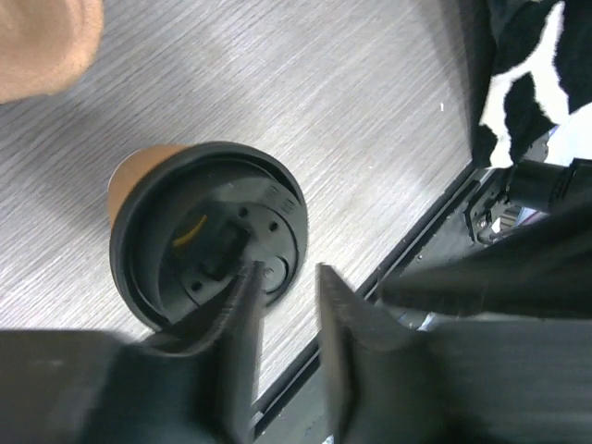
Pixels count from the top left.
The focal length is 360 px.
Operator: Out of the point at (552, 72) and the point at (181, 338), which one is the farther away?
Robot: the point at (552, 72)
Operator: which one is more distant the point at (182, 329) or the point at (118, 46)
Robot: the point at (118, 46)
Operator: How far is the point at (142, 75) from where the picture was taken (centimetres)?
Robot: about 19.9 centimetres
Operator: Please give distance of the point at (142, 75) from the point at (118, 46). Report lengths in centimetres.
Robot: about 1.7 centimetres
Operator: Along the viewing direction, how far away is the point at (53, 55) (centimetres)?
Robot: about 13.8 centimetres
